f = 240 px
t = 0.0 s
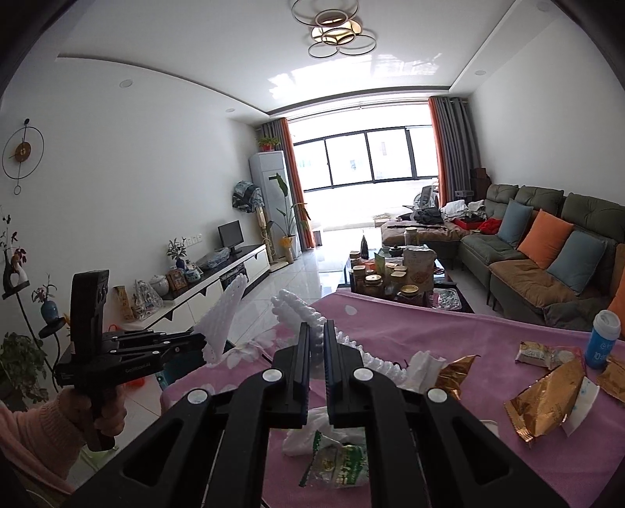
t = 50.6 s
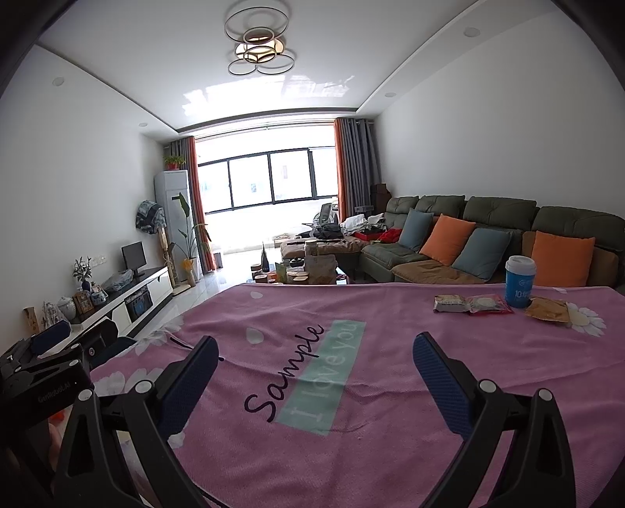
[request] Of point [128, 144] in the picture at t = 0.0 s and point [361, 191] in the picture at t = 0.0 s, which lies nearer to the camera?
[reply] Point [128, 144] in the picture at t = 0.0 s.
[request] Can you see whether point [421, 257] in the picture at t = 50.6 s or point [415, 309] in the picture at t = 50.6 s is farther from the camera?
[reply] Point [421, 257] in the picture at t = 50.6 s.
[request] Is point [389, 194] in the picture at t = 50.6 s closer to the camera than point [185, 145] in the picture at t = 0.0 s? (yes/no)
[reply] No.
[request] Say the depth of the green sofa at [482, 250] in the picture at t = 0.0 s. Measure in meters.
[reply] Approximately 1.54 m.
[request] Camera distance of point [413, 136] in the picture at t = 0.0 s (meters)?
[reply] Approximately 4.05 m.
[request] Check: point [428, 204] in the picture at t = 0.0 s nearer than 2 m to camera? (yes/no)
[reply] No.
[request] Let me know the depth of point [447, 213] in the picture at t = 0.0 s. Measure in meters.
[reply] Approximately 2.60 m.
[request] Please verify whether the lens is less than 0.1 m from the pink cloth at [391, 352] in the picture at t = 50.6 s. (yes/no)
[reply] No.
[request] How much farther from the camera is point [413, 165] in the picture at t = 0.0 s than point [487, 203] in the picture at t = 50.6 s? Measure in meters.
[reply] 2.89 m.
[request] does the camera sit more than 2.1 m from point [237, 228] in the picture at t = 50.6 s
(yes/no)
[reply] Yes.
